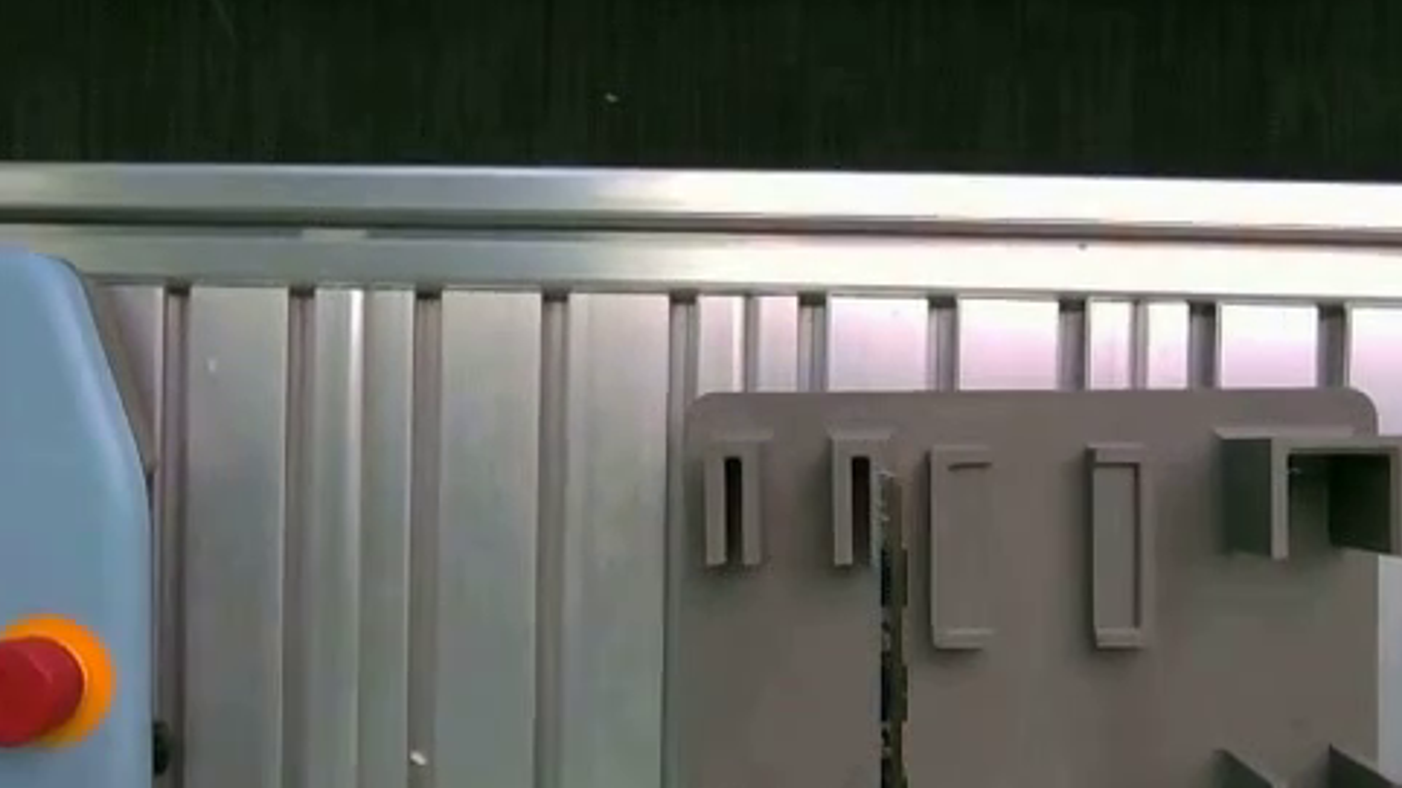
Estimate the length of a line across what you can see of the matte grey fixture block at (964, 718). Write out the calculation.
Physical size ≈ 21.1 cm
Opposite edges: (673, 718), (1374, 718)
Apparent size = 1374 − 673 = 701 px
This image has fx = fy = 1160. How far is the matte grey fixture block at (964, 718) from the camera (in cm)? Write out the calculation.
Depth = focal length × physical size ÷ apparent size = 1160 × 21.1 ÷ 701 = 34.9 cm
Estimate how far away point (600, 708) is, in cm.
35.4
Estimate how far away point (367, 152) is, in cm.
116.8
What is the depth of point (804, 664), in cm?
34.7
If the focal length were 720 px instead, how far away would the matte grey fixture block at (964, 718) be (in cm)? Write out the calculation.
Depth = focal length × physical size ÷ apparent size = 720 × 21.1 ÷ 701 = 21.7 cm
